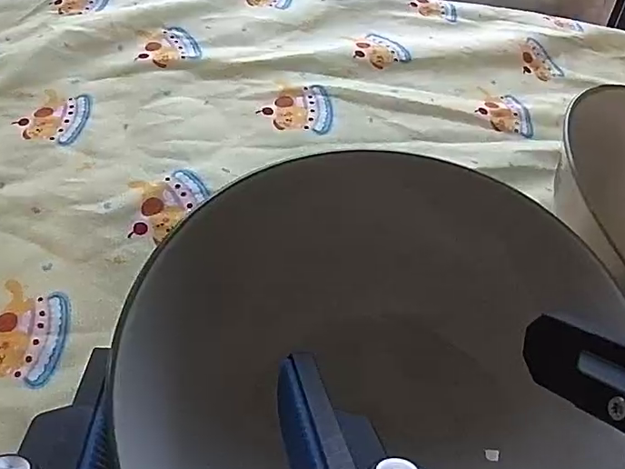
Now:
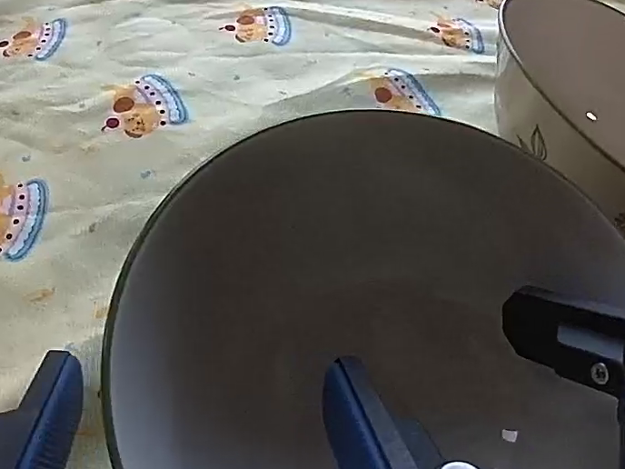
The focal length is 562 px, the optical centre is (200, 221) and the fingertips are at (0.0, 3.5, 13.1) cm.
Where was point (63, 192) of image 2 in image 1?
[86, 310]
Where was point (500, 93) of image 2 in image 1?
[557, 198]
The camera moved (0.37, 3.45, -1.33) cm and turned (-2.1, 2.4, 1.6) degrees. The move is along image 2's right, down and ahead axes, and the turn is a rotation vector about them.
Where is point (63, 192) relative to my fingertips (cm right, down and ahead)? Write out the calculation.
Same point in image 1: (86, 310)
Lens distortion: small
Without the rotation = (86, 310) rotated by (2.1, -2.4, -1.6) degrees = (64, 293)
Disparity in y = 293 - 192 = 101 px
Pixels from centre = 293 - 221 = 72 px
Depth = (focal length * move down - pixels from centre * move ahead) / disparity = (562 * 3.45 - 72 * (-1.33)) / 101 = (1938.9 - (-95.76)) / 101 = 2034.66 / 101 = 20.1 cm
Right of the camera = (x - centre x) * depth / focal length = (63 - 200) * 20.1 / 562 = -4.9 cm
Down from the camera = (y - centre y) * depth / focal length = (192 - 221) * 20.1 / 562 = -1.0 cm
From the fingertips = (right, down, depth) - fingertips = (-4.9, -1.0, 20.1) - (0.0, 3.5, 13.1) = (-4.9, -4.5, 7.0) cm
Is that point where the fingertips would close? no
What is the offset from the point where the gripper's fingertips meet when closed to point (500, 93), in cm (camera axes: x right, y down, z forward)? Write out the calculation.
Same point in image 1: (557, 198)
Lens distortion: too large to triangulate
Depth by eye: about 16.5 cm
Right of the camera: about 10.1 cm
Down from the camera: about -4.3 cm
From the fingertips = (right, down, depth) - fingertips = (10.1, -4.3, 16.5) - (0.0, 3.5, 13.1) = (10.1, -7.8, 3.4) cm
Is that point where the fingertips would close? no
